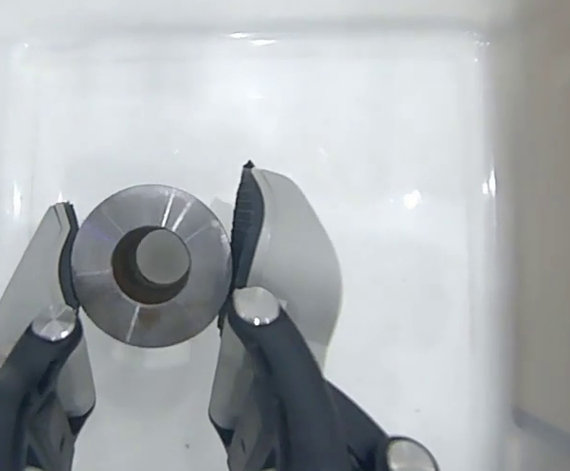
Checking: how far is the bin floor near [394, 257] from my camera right now? Answer in cm.
=> 16.9
Tell me how far into the scene point [369, 12] sits, measured from the camera. Answer in cm.
=> 16.3
Point [408, 470] or point [386, 358]: which one is nearer the camera?
=> point [408, 470]
farther from camera: point [286, 269] or point [184, 55]?
=> point [184, 55]
Is point [57, 297] less than 20 cm from the camera? True or false?
=> true
please estimate depth for point [336, 97]
Answer in cm.
=> 16.4
What distance separates the bin floor near [394, 257] from point [286, 269]? Answer in cm.
=> 7.6
